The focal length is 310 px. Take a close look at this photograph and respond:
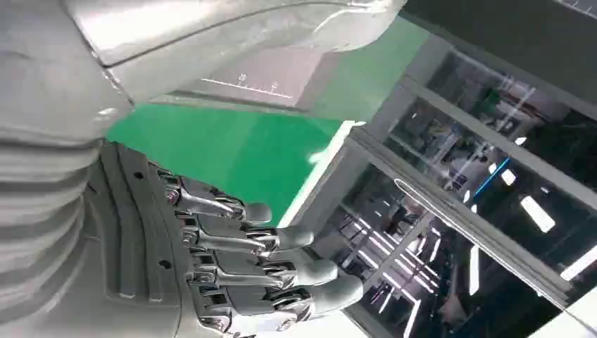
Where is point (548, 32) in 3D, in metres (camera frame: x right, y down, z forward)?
(0.191, -0.106, 0.231)

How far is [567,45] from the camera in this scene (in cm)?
22.6

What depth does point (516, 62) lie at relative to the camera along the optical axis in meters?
0.24

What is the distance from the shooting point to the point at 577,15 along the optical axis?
0.729 ft

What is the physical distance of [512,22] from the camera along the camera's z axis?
9.49 inches

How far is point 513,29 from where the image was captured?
9.50 inches

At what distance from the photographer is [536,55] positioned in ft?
0.77

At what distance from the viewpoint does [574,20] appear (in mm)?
223

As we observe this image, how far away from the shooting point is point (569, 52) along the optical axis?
226 millimetres

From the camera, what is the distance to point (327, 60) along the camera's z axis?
13.89 inches
